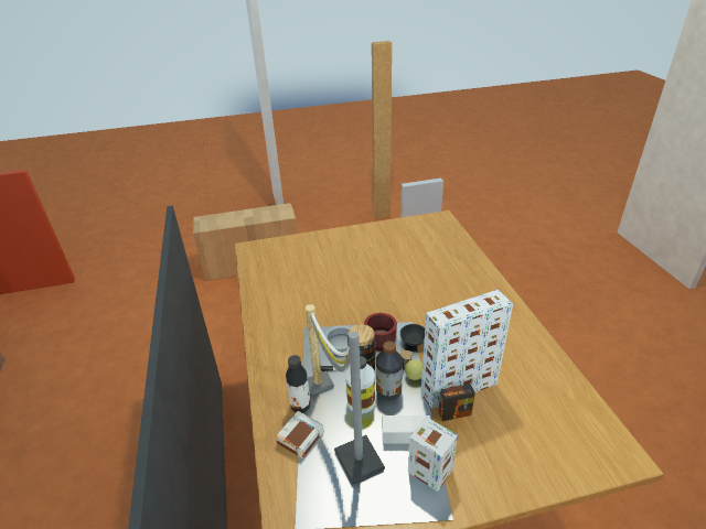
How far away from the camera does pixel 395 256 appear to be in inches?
70.20

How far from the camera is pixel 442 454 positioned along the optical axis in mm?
998

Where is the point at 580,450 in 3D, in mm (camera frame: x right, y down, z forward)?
(514, 419, 1139)

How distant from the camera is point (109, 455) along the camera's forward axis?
2.005 metres

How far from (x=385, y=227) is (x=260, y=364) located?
0.790 meters

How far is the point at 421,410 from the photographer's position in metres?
1.239

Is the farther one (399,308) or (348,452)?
(399,308)

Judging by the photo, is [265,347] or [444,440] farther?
[265,347]

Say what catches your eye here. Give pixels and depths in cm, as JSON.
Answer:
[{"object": "bowl", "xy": [413, 334], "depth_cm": 145.0}, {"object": "box", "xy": [456, 402], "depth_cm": 118.2}, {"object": "block", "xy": [399, 428], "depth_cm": 114.9}]

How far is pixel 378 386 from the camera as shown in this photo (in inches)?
49.56

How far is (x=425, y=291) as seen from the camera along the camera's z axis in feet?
5.307

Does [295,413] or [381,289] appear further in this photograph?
[381,289]

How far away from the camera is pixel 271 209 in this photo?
2.899 m

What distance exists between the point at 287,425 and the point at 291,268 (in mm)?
674

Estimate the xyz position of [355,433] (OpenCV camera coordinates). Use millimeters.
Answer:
(6, 356, 1063)

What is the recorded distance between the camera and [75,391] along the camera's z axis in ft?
7.477

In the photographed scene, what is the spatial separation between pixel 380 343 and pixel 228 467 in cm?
95.5

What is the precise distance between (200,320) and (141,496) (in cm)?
110.0
